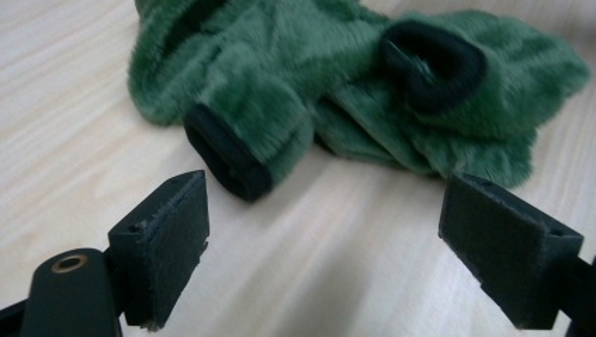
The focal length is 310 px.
[request] Need depth of pixel <248, 313> from the camera. [centimetres]
[reply] 12.6 centimetres
[request] What's the z-distance of pixel <69, 218> from the camera (centimetres)?
[reply] 14.3 centimetres
[request] pixel <464, 157> vs pixel <513, 288>, which is further away
[reply] Pixel <464, 157>
[request] distance pixel <69, 218> and pixel <124, 106>
[centimetres]
[reply] 7.0 centimetres
[request] I want to know how far pixel <508, 259> is from the camera. [centimetres]
[reply] 6.2 centimetres
